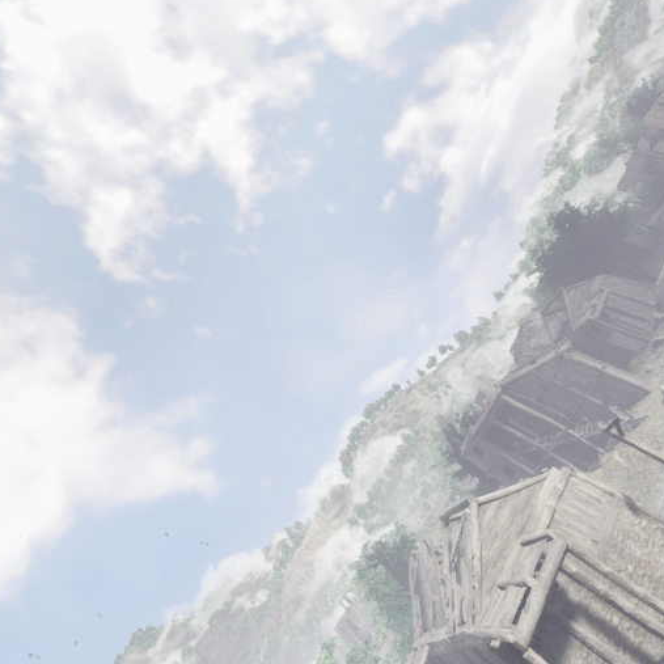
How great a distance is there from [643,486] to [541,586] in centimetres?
1515

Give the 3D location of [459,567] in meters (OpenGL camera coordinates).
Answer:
(6.13, -11.38, -20.06)

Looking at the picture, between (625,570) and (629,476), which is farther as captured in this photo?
(629,476)

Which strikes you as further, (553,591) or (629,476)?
(629,476)

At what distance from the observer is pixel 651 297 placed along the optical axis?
43.6m

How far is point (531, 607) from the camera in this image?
15.7 metres

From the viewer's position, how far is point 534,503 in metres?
20.6

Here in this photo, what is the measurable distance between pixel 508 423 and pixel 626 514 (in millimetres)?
17612

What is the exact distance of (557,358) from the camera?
116 ft

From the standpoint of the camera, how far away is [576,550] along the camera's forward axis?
55.9ft

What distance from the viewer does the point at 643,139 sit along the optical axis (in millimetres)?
80801

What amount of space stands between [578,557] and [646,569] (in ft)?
14.4

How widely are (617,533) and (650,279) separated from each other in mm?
38474

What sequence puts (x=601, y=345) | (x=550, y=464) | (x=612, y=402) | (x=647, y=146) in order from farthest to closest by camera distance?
(x=647, y=146), (x=601, y=345), (x=550, y=464), (x=612, y=402)

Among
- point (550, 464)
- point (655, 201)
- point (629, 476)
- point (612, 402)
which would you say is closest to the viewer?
point (629, 476)

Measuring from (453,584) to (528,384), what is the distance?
2132cm

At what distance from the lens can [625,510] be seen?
66.5 ft

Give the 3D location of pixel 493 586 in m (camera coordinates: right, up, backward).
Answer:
(7.06, -11.14, -18.24)

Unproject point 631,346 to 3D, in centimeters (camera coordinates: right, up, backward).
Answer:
(2837, -145, -4013)

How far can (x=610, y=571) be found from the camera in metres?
16.5

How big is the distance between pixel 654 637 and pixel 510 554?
18.7 ft

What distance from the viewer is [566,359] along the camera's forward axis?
114ft

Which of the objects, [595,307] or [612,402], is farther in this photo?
[595,307]
